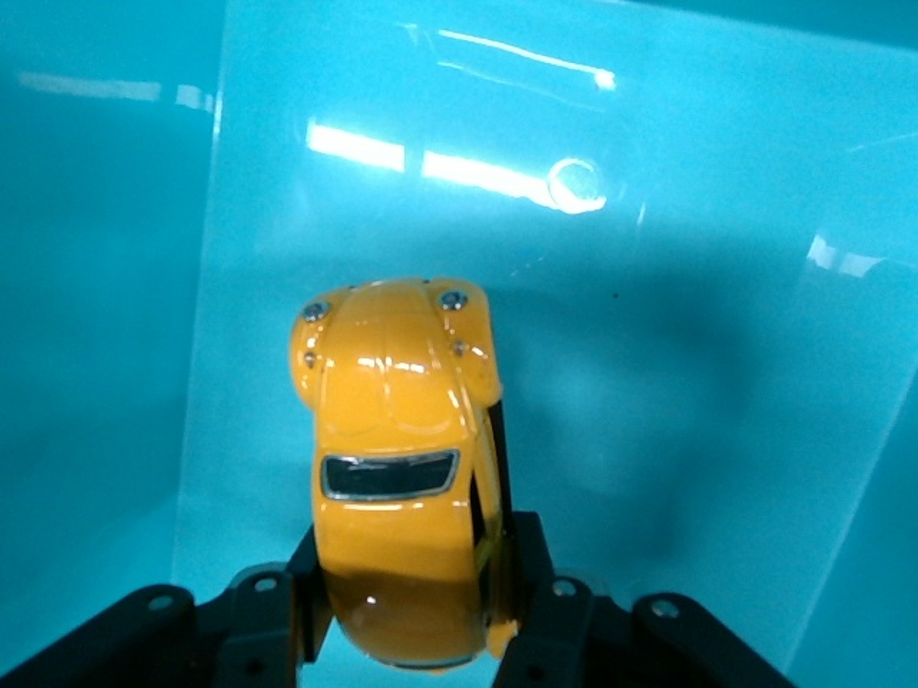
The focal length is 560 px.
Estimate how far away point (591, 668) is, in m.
0.105
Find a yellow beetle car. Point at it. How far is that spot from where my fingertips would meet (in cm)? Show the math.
Where the fingertips would meet: pixel (428, 560), depth ~ 16.4 cm
Yellow beetle car: pixel (393, 366), depth ~ 11.3 cm
Forward = object depth - fingertip depth = 11.3 - 16.4 = -5.1 cm
Right of the fingertips ~ -0.4 cm
Down from the fingertips ~ -5.9 cm
Total distance = sqrt(forward**2 + right**2 + down**2) = sqrt((-5.1)**2 + (-0.4)**2 + (-5.9)**2) = 7.8 cm
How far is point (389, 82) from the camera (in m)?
0.168
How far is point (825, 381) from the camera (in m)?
0.171
